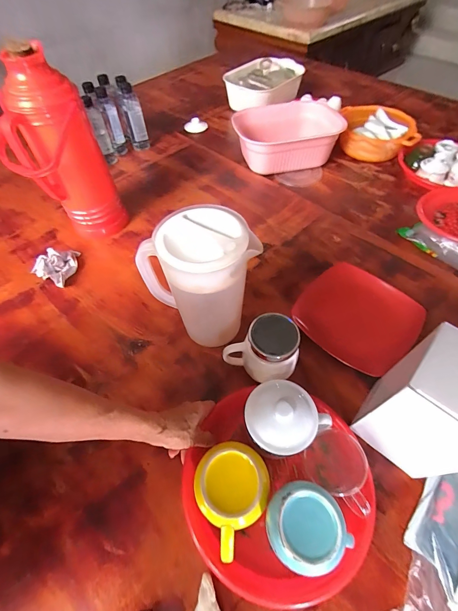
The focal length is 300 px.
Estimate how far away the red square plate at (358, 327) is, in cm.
55.8
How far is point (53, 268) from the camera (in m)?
0.63
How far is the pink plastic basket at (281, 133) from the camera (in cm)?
91.0
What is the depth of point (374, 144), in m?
0.90
